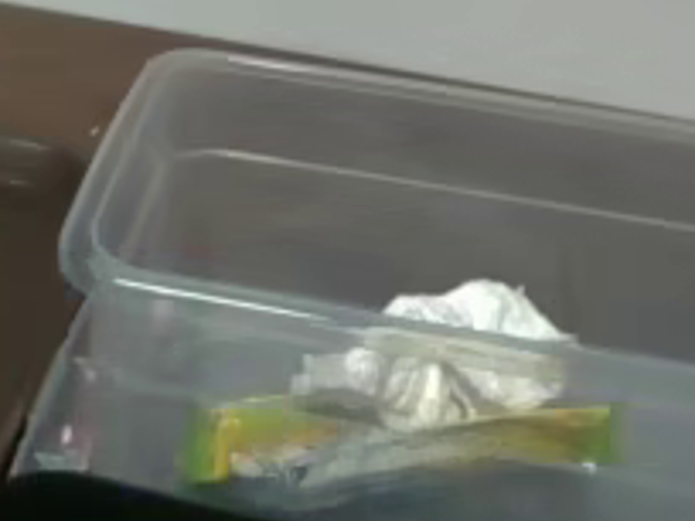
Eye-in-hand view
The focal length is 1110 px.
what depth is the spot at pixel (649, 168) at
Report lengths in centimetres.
35.1 centimetres
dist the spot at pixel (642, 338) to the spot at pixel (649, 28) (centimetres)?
24.5 centimetres
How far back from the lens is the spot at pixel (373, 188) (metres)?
0.349 metres
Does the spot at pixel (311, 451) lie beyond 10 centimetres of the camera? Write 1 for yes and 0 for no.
1
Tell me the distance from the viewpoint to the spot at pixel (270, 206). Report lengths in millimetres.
352 millimetres
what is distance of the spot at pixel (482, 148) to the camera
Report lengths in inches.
13.6 inches
